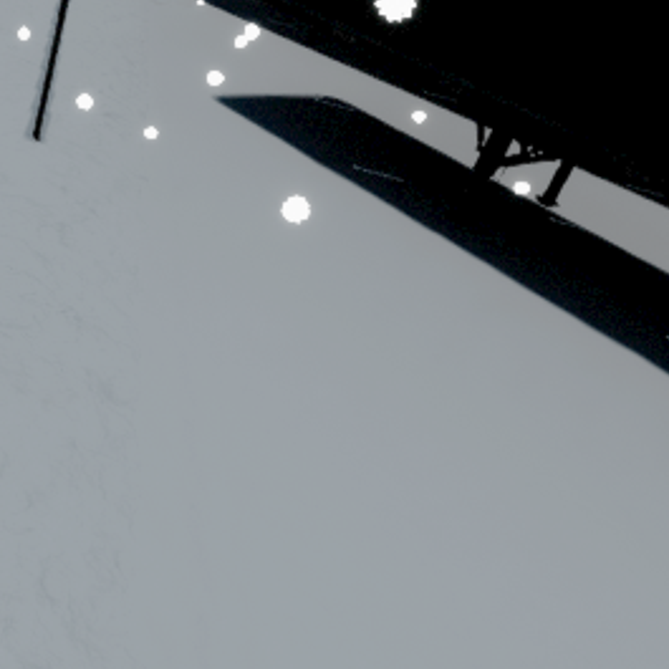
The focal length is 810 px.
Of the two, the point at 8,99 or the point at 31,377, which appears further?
the point at 8,99

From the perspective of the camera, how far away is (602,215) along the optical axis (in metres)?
11.5

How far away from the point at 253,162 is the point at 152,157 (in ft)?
4.19

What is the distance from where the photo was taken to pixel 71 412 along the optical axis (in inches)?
159

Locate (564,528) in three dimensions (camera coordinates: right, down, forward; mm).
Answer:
(1242, 1082, 5169)

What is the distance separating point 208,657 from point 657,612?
2.62 m

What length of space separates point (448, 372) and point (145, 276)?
230cm

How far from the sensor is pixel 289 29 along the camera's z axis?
51.2 feet

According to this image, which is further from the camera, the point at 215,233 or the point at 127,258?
the point at 215,233

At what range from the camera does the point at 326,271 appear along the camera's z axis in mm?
6892

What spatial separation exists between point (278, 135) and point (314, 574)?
260 inches

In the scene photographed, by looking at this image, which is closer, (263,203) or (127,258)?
(127,258)

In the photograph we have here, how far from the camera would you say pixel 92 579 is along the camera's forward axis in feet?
11.0

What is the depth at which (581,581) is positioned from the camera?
15.8 ft

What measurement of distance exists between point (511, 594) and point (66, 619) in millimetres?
2335

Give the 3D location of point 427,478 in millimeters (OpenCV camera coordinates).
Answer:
(485, 809, 5016)

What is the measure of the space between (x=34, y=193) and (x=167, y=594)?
353 centimetres

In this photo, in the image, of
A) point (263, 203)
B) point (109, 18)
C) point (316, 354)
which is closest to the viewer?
point (316, 354)

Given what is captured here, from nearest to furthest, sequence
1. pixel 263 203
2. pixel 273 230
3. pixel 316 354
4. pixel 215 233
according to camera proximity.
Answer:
pixel 316 354 → pixel 215 233 → pixel 273 230 → pixel 263 203

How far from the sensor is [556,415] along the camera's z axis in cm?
631

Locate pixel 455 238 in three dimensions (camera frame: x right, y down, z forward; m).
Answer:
(1.17, -1.02, 8.72)

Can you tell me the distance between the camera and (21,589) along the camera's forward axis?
10.2 ft

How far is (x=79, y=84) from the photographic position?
8274mm
